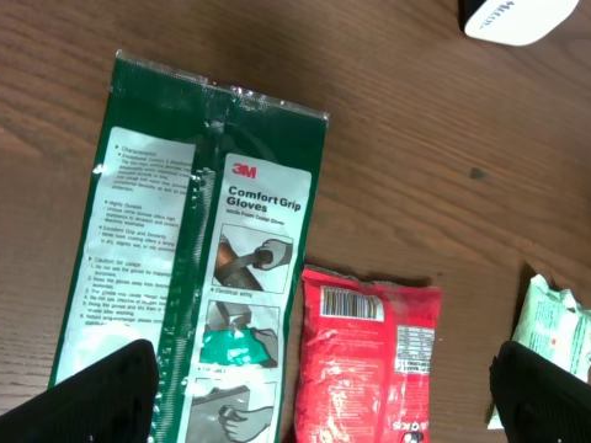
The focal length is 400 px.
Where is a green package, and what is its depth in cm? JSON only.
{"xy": [205, 172], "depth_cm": 25.2}
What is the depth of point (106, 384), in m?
0.07
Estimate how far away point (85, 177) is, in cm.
23.9
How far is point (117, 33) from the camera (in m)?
0.25
